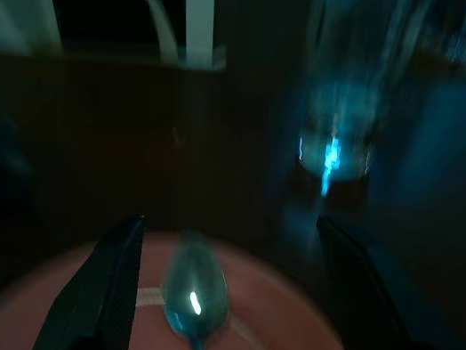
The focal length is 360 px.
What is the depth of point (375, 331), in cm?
7.3
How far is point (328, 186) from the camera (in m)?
0.338
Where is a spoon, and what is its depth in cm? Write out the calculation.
Pixel: (195, 290)
Edge pixels: (166, 317), (227, 312)
Span in the image = √((227 − 166)² + (317 − 312)²) = 61 px
Actual span ≈ 3.4 cm
Distance from the camera = focal length × actual span / span in the image = 360 × 3.4 / 61 = 20.1 cm
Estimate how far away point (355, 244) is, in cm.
8.3
